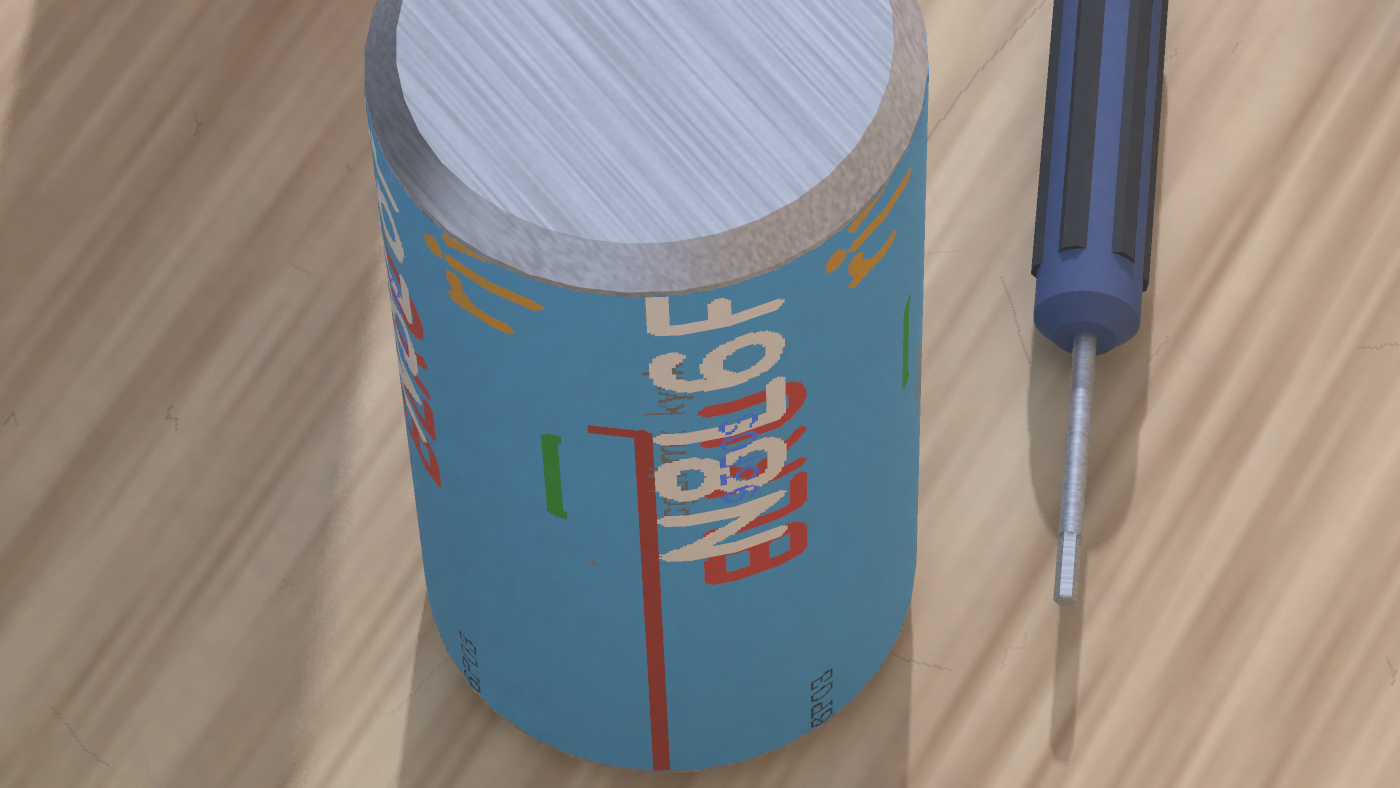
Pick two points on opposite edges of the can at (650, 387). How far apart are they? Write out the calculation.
True size ~ 6.5 cm
Edges: (401, 387), (920, 387)
Apparent size = 920 - 401 = 519 px
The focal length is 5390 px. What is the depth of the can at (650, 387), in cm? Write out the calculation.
Depth = focal length * true size / apparent size = 5390 * 6.5 / 519 = 67.5 cm
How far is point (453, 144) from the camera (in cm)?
61.9
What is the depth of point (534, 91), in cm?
62.2
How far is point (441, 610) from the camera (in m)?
0.71
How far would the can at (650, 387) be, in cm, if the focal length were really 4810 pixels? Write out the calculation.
Depth = focal length * true size / apparent size = 4810 * 6.5 / 519 = 60.2 cm
